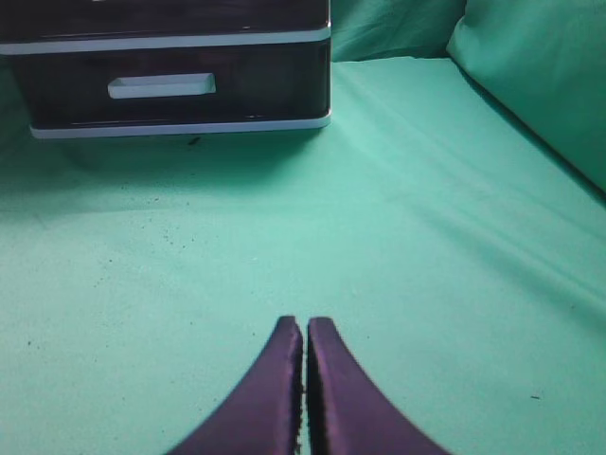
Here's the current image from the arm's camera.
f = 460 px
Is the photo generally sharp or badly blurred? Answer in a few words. Generally sharp
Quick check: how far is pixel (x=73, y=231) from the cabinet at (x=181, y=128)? Straight line: 16 cm.
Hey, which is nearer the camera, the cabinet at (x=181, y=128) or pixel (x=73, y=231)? Pixel (x=73, y=231) is closest.
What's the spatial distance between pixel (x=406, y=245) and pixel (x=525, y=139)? It comes to 21 cm.
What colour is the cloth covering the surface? The cloth is green, with a slight teal tint.
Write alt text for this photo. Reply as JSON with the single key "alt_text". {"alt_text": "A mostly bare surface covered in cloth, with dark drawer-like furniture at the back and two gripper fingers at the bottom edge."}
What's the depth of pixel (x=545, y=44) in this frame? Estimated at 45 cm.
